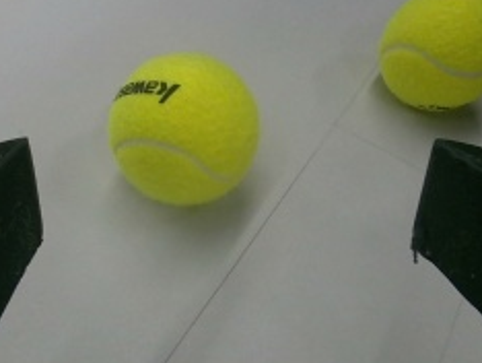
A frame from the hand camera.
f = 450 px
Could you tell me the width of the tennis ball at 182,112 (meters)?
It's about 0.061 m across.

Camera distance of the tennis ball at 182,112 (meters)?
0.169 m, roughly.

